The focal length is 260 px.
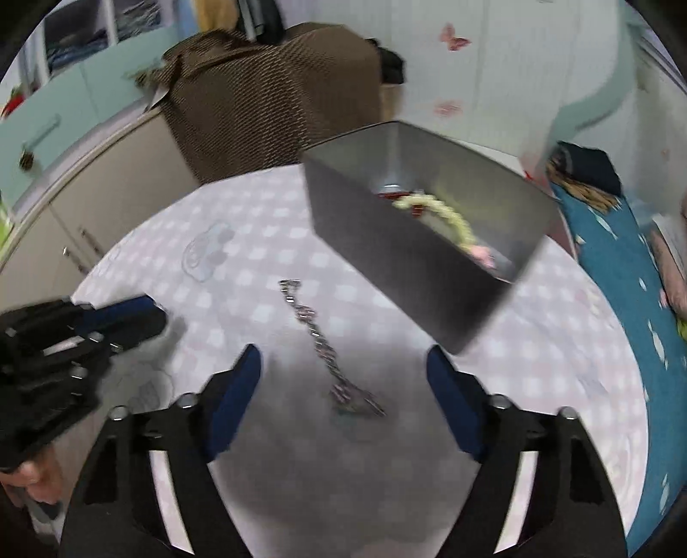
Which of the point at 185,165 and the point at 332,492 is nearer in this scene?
the point at 332,492

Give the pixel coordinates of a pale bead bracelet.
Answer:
(446,216)

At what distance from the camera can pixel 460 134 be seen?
100.1cm

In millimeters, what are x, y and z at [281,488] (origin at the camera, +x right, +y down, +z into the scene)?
(-30, 102, 97)

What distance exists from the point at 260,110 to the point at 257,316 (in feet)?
1.662

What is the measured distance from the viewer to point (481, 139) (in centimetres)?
97.4

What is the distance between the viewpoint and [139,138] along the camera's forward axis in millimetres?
503

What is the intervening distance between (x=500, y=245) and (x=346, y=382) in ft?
0.477

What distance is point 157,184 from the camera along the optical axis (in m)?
0.628

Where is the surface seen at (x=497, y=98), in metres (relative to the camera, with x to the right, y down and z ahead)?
(0.652, -0.770, 0.786)

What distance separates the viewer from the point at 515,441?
0.165ft

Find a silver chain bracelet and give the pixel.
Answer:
[326, 348]

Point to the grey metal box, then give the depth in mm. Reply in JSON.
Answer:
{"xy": [411, 253], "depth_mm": 118}

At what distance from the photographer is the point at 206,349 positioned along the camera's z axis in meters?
0.146

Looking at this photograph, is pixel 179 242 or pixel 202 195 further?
pixel 202 195

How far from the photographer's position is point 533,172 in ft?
3.128

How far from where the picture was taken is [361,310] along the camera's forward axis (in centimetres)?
15.8

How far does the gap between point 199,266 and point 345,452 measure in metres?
0.170

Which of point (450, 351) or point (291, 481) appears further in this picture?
point (450, 351)

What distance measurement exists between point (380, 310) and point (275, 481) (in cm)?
11.4
